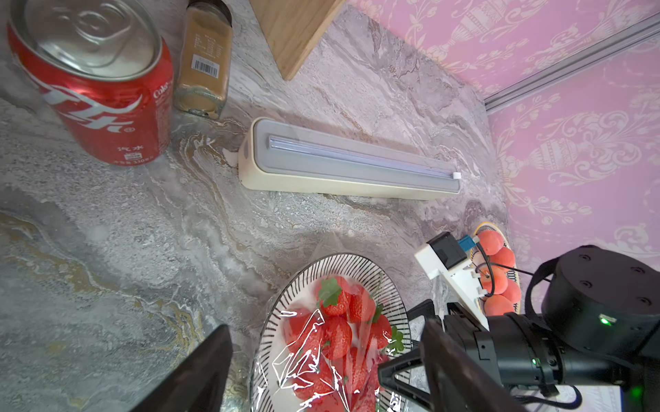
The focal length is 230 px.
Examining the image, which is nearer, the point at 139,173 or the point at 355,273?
the point at 139,173

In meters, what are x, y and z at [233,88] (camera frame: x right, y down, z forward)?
(-0.109, -0.124, 0.271)

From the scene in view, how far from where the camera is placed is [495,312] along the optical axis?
442mm

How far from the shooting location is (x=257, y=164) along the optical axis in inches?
8.12

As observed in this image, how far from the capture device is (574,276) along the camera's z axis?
179 mm

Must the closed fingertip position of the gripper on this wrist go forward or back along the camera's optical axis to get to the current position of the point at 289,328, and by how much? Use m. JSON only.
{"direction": "forward", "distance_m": 0.140}

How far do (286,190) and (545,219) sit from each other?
2.458 feet

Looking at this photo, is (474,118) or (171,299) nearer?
(171,299)

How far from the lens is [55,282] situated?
0.166 meters

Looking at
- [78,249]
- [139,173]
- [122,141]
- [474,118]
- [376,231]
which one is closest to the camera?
[122,141]

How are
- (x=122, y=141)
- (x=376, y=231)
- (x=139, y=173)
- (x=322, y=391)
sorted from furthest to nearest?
(x=376, y=231)
(x=322, y=391)
(x=139, y=173)
(x=122, y=141)

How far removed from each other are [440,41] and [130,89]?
2.030 ft

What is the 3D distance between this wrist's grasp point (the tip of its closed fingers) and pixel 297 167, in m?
0.159

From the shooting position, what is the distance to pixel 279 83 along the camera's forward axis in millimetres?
306

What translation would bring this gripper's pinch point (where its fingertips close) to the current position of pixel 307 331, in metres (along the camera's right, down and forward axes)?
(-0.021, 0.075, 0.145)

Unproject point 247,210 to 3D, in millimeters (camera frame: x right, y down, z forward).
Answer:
(-87, 9, 252)

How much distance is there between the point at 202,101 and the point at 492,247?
1.774 feet

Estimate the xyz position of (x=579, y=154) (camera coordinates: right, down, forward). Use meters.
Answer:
(0.649, -0.116, 0.594)

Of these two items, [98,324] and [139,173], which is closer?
[98,324]

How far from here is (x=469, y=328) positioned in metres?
0.219

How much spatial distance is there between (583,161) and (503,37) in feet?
1.190

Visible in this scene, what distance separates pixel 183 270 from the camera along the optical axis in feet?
0.689

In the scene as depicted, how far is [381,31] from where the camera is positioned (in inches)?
18.32

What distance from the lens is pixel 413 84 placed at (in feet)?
1.633

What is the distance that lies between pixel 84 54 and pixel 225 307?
19.7 cm

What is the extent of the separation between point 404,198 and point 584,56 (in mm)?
642

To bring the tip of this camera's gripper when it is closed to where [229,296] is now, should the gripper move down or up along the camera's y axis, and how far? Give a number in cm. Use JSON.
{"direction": "down", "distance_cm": 3.6}
